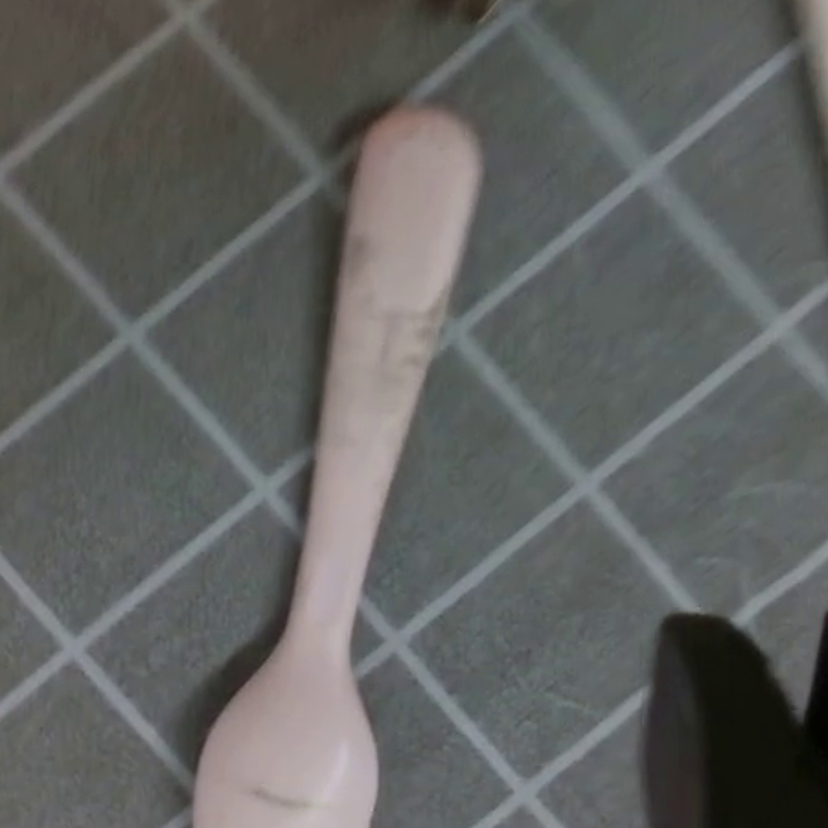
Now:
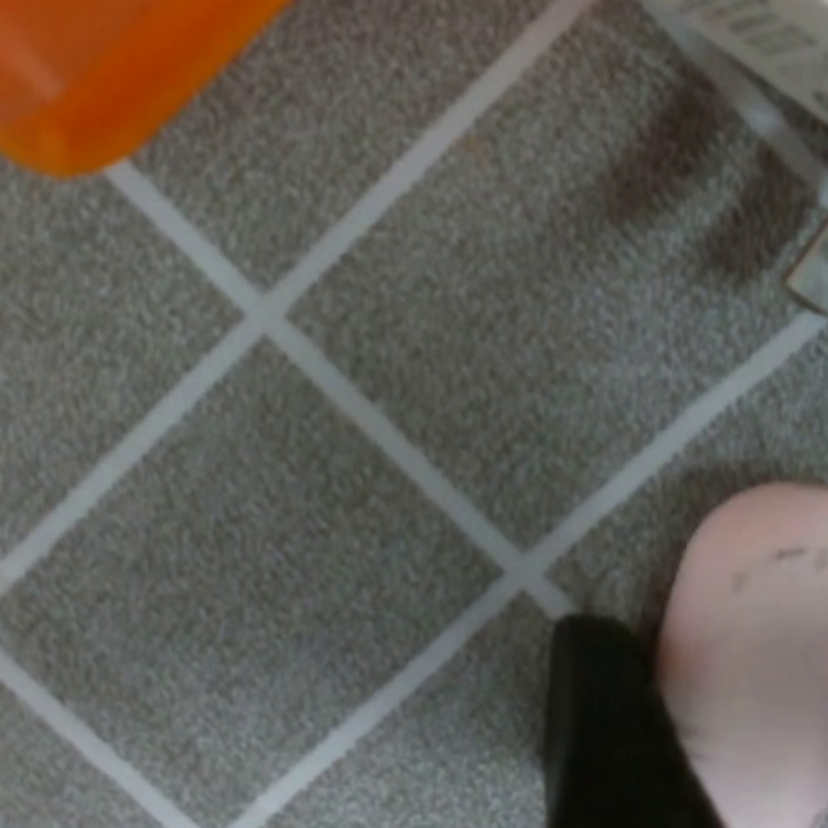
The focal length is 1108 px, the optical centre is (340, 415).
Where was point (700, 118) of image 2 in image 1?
out of view
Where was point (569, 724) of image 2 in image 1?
on the gripper
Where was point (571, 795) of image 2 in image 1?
on the gripper
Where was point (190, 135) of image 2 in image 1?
out of view
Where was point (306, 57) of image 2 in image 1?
out of view
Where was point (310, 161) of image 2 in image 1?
out of view
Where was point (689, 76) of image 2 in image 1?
out of view
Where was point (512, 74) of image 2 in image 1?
out of view
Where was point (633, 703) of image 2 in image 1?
on the gripper
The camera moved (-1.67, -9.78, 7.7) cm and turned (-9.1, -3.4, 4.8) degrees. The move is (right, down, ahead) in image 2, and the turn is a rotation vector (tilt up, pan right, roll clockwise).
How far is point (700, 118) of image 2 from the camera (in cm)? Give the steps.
Same point in image 1: out of view, so can't triangulate
Estimated depth ≈ 11.0 cm
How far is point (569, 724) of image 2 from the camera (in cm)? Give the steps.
Same point in image 1: it moves with the camera, so can't triangulate
Estimated depth ≈ 8.7 cm
